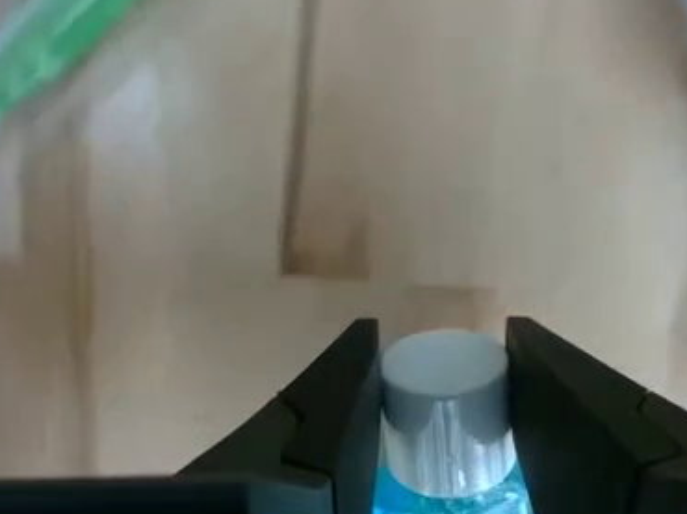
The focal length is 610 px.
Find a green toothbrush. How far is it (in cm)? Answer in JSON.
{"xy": [62, 21], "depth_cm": 9.5}
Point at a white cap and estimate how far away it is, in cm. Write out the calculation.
Pixel: (446, 425)
Edges: (446, 330), (450, 496)
Apparent size = √((450 − 446)² + (496 − 330)²) = 166 px
True size ≈ 2.8 cm
Distance from the camera = focal length × true size / apparent size = 610 × 2.8 / 166 = 10.3 cm
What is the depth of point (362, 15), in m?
0.11
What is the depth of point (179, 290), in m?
0.11
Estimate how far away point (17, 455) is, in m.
0.11
